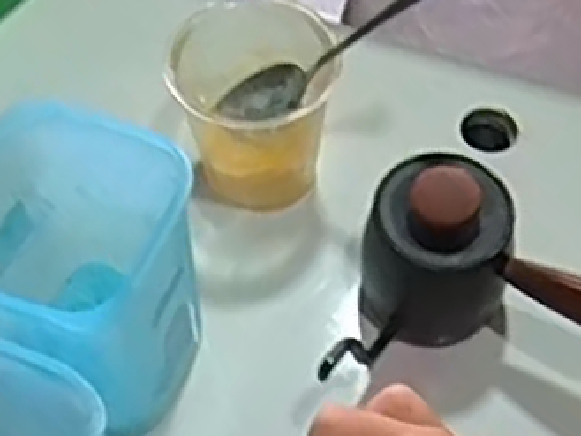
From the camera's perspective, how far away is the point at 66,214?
1.766ft

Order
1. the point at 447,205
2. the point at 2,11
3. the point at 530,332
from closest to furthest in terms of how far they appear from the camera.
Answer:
the point at 447,205 < the point at 530,332 < the point at 2,11

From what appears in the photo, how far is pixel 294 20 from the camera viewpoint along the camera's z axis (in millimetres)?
567

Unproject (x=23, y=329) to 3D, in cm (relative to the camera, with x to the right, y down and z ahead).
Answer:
(-10.9, 4.5, 43.5)

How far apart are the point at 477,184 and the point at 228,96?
169 millimetres

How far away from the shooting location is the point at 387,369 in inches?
22.33

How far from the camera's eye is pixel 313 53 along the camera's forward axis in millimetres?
572

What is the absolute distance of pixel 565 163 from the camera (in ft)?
2.070

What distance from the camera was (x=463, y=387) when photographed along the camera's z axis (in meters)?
0.560

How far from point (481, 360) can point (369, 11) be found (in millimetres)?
502

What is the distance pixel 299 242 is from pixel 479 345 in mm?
118

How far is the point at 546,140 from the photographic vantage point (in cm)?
64.0

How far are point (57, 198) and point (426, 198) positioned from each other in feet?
0.603

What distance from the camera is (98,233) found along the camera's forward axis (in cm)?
55.9

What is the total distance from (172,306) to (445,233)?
136 mm

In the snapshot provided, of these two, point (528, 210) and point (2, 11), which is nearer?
point (528, 210)

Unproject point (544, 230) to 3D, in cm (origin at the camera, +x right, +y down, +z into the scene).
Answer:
(15.3, 0.7, 62.3)

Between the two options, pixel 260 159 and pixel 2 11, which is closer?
pixel 260 159

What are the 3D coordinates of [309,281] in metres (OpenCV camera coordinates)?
(0.011, 0.036, 0.605)

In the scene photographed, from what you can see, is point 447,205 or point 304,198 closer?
point 447,205

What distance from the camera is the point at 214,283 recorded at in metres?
0.596

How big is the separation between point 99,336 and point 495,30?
601mm

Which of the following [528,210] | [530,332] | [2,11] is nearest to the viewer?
[530,332]
